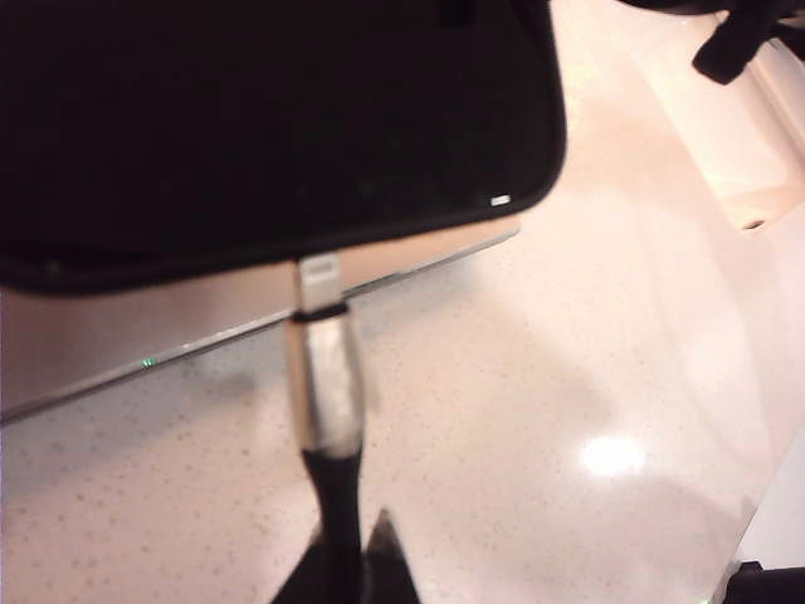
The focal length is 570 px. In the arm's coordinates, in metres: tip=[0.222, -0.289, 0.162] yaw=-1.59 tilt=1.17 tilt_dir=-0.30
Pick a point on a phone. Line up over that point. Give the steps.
Phone: pixel (266, 120)
Going straight down, the gripper lands at: (205, 585)
Gap right in the picture ≈ -0.039 m, after correcting for the viewing angle (in raw pixels, the point is right of the landing spot)
Gap up in the picture ≈ 0.031 m
Picture right, in the arm's axes = (cos(yaw), sin(yaw)) = (cos(-1.59), sin(-1.59)) = (-0.019, -1.000)
Picture up, in the arm's axes = (-sin(yaw), cos(yaw)) = (1.000, -0.019)
Move = gap right × picture right + gap up × picture up = -0.039 × (-0.019, -1.000) + 0.031 × (1.000, -0.019) = (0.032, 0.038) m
New position = tip + move = (0.222, -0.289) + (0.032, 0.038) = (0.254, -0.251) m
Distance to move = √(0.032² + 0.038²) = 0.050 m
Lined up before the move (within 0.02 m)? 0.050 ≥ 0.02, so no
